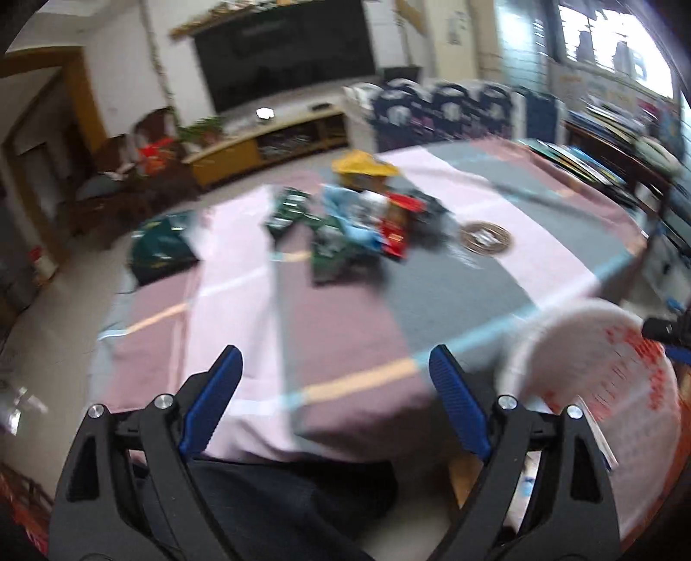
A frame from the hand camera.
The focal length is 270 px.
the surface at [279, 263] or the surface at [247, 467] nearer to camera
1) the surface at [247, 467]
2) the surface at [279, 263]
1
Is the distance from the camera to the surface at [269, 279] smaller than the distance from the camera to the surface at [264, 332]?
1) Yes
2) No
2
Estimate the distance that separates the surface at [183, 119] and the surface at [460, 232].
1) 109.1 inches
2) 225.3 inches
1
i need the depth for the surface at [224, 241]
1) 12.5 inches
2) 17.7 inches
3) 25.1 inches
2
